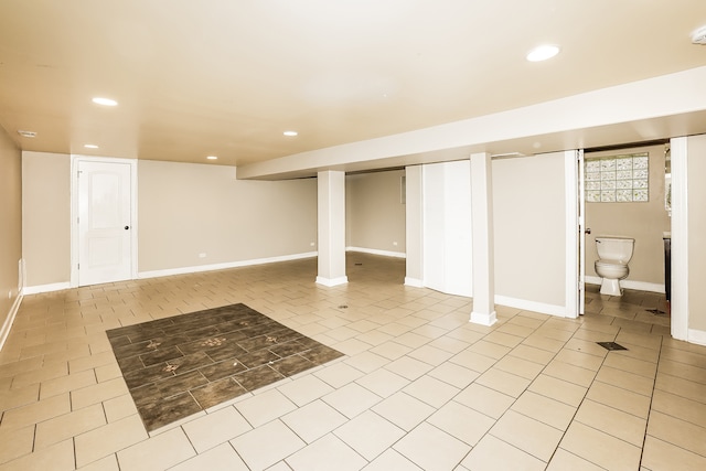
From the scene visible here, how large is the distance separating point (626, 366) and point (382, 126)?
10.7 ft

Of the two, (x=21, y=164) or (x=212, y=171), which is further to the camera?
(x=212, y=171)

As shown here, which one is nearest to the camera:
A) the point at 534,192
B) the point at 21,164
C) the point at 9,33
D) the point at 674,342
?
the point at 9,33

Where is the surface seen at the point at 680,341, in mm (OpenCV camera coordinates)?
(3370, 1091, 3414)

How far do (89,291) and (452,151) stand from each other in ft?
20.6

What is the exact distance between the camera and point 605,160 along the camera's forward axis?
5.81 metres

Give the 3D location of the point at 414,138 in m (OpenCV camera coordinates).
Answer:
(0.73, -1.16, 3.95)

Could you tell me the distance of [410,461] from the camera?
1.85 meters

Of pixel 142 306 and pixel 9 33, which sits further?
pixel 142 306

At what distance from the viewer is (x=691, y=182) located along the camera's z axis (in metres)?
3.35

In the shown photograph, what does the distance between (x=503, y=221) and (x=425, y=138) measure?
71.6 inches

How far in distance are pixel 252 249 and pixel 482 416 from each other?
22.7 ft

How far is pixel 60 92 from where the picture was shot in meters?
2.69

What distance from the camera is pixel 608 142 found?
3.52m

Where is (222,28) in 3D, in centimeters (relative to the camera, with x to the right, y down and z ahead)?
(-69, -109, 175)

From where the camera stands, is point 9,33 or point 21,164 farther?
point 21,164

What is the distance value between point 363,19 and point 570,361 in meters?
3.27

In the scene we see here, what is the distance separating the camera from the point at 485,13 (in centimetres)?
162

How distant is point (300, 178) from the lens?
8766mm

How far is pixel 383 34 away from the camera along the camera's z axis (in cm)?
182

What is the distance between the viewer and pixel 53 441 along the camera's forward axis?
203 cm

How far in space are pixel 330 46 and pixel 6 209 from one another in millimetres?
4603

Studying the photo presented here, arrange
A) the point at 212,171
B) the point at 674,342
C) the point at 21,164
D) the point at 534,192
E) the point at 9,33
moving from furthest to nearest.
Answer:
1. the point at 212,171
2. the point at 21,164
3. the point at 534,192
4. the point at 674,342
5. the point at 9,33
